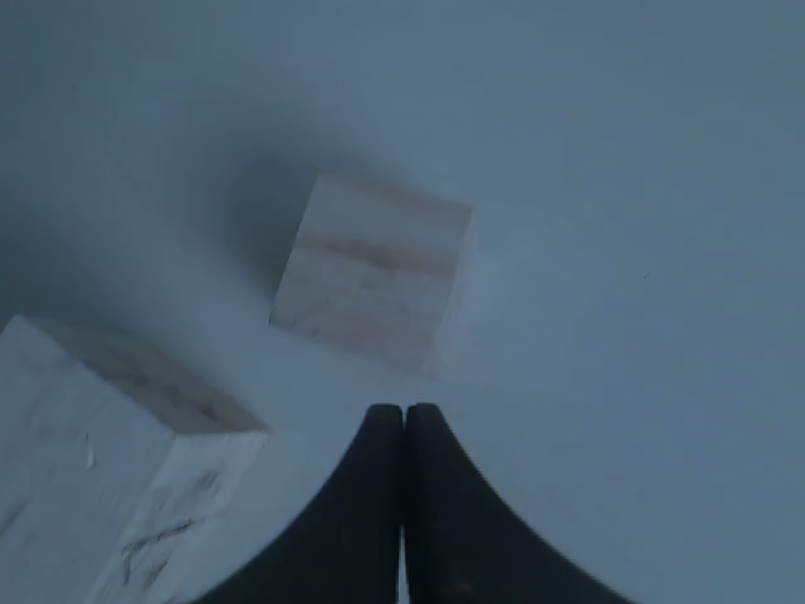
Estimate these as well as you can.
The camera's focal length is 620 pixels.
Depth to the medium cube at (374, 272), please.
21.3 cm
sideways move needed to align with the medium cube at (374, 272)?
0.7 cm to the left
